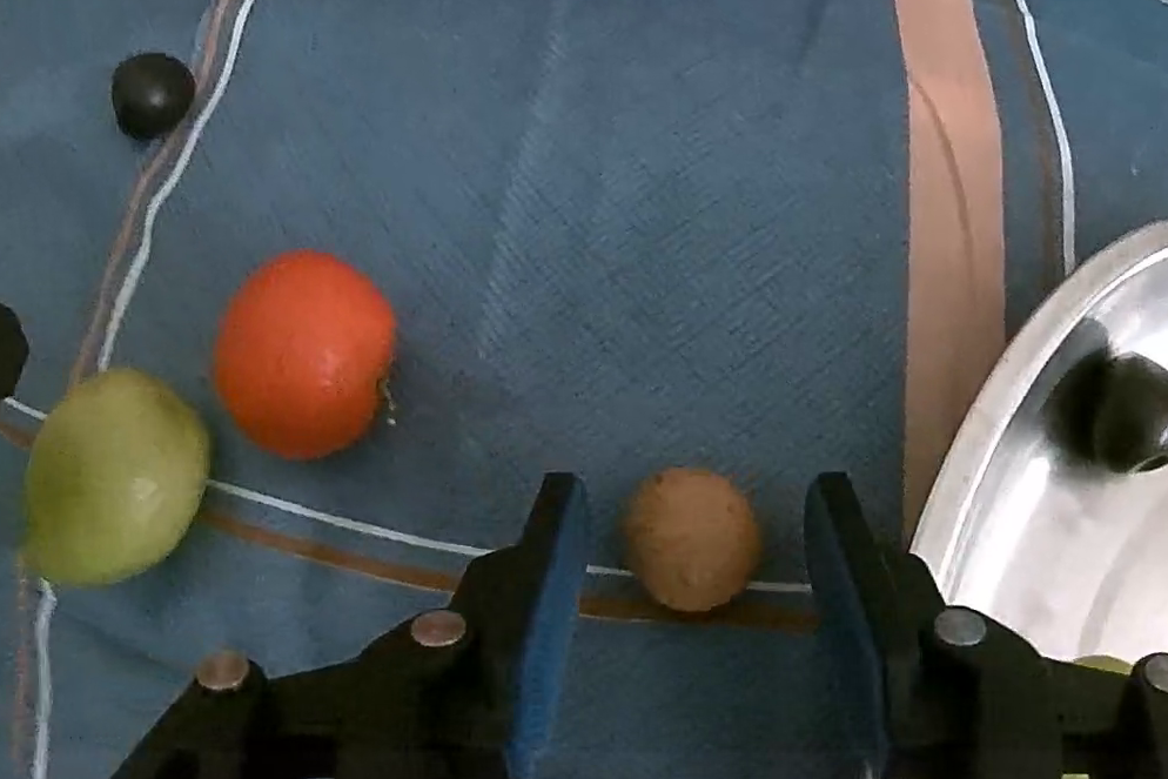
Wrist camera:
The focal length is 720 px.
> Is a leftward move in the image the correct choice for getting from the small brown round fruit seen at (692, 536) to the small black fruit seen at (150, 94)?
yes
> Sweeping the small black fruit seen at (150, 94) farther from the small brown round fruit seen at (692, 536): fingers go on which side of the small black fruit seen at (150, 94), right or left, in the camera view?
right
> If paint floods the photo upward from the bottom, does the small brown round fruit seen at (692, 536) stay clear of it longer than the small black fruit seen at (150, 94)?
no
